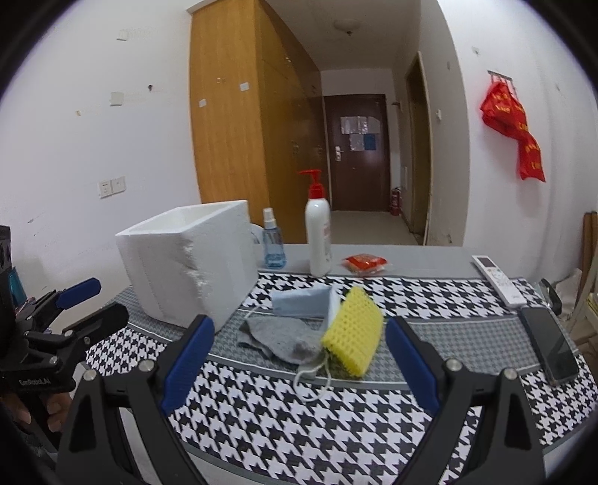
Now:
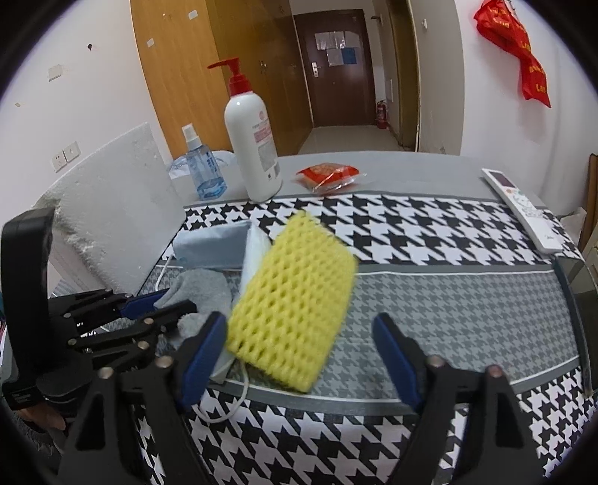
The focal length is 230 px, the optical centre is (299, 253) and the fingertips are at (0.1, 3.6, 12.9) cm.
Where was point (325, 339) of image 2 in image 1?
[369, 353]
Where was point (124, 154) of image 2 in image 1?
[232, 221]
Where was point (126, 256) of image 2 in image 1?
[222, 297]
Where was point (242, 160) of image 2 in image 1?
[313, 247]
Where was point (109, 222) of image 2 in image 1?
[218, 269]
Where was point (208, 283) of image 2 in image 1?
[296, 323]
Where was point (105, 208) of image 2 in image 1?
[218, 258]
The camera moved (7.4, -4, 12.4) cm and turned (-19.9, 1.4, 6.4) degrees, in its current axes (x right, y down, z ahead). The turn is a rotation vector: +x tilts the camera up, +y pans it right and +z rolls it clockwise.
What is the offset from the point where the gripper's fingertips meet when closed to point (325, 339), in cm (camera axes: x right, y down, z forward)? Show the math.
Match in image 1: (369, 353)
Lens distortion: too large to triangulate
Depth ≈ 14.1 cm
Right of the camera ≈ 1.7 cm
Down from the camera ≈ 5.6 cm
Offset = (right, down, depth) - fingertips = (1.7, 5.6, 14.1) - (0.1, 3.6, 12.9) = (1.6, 2.0, 1.2) cm
Is that point where the fingertips would close? no
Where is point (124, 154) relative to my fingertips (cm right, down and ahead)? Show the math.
Match in image 1: (232, 221)
Lens distortion: too large to triangulate
Depth ≈ 18.3 cm
Right of the camera ≈ -19.7 cm
Down from the camera ≈ -11.2 cm
Offset = (right, down, depth) - fingertips = (-19.7, -11.2, 18.3) - (0.1, 3.6, 12.9) = (-19.8, -14.8, 5.4) cm
Is that point where the fingertips would close? no
